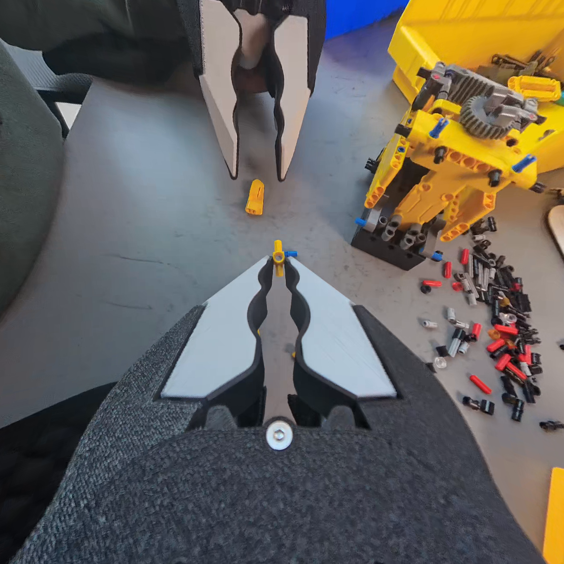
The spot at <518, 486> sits 0.164 meters from the camera.
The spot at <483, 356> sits 0.194 meters from the camera.
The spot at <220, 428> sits 0.056 meters from the camera.
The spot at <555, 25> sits 0.322 meters from the camera.
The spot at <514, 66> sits 0.309 meters from the camera.
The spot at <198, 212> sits 0.207 meters from the camera.
